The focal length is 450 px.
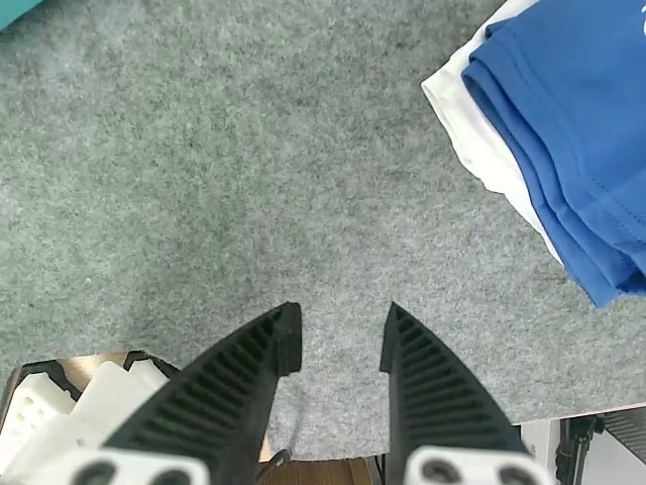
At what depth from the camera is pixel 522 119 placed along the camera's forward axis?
0.644ft

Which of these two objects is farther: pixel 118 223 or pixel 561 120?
pixel 118 223

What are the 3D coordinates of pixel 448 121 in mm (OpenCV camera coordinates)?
(57, -60, 226)

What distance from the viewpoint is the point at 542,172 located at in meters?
0.203

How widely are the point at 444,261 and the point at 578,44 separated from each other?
0.121 metres

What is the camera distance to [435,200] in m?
0.246

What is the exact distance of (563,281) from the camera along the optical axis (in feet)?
0.891

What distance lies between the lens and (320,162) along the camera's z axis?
0.762 ft

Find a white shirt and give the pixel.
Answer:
(474, 132)

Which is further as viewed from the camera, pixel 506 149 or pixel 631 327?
pixel 631 327

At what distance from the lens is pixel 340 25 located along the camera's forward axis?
214mm

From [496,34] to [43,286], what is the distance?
0.806 ft

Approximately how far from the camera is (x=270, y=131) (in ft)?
0.737

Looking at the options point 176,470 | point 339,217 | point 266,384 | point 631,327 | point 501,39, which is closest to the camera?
point 176,470

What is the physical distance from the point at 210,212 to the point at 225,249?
0.068 feet

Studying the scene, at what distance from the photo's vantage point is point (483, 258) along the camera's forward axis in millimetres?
261

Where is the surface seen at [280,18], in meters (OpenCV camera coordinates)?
(-0.024, -0.103, 0.210)

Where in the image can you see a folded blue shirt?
(575,132)

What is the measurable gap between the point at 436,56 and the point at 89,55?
6.36 inches
